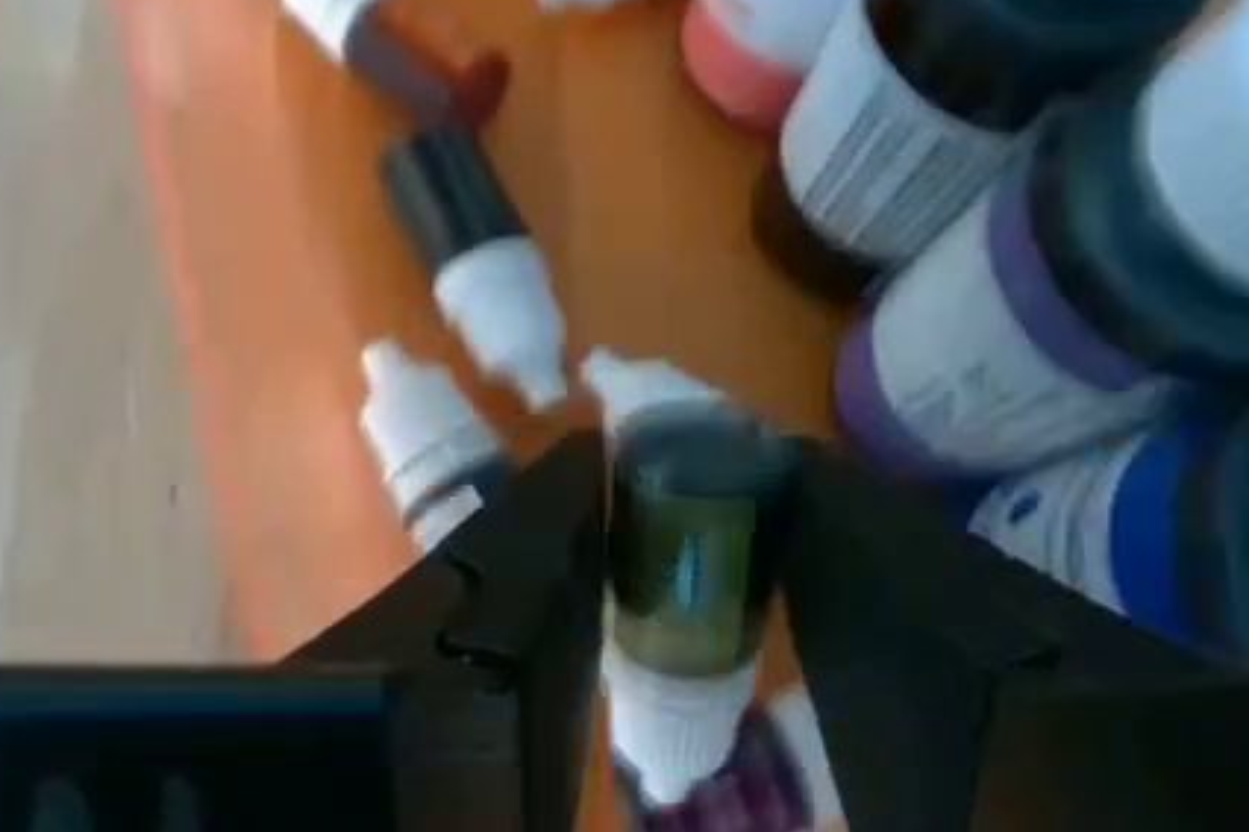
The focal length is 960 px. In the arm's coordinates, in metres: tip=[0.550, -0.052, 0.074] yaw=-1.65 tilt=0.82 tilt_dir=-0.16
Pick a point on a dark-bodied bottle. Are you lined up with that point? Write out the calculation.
Dark-bodied bottle: at (683, 551)
Spot straight below the gripper: (709, 484)
Error right in the picture ~ -0.005 m
Error up in the picture ~ -0.011 m
Picture right, in the arm's axes = (cos(yaw), sin(yaw)) = (cos(-1.65), sin(-1.65)) = (-0.079, -0.997)
Picture up, in the arm's axes = (-sin(yaw), cos(yaw)) = (0.997, -0.079)
Move = error right * picture right + error up * picture up = -0.005 * (-0.079, -0.997) + (-0.011) * (0.997, -0.079) = (-0.011, 0.006) m
New position = tip + move = (0.550, -0.052) + (-0.011, 0.006) = (0.539, -0.046) m
Distance to move = sqrt((-0.011)**2 + 0.006**2) = 0.013 m
Lined up (within 0.02 m)? 0.013 < 0.02, so yes
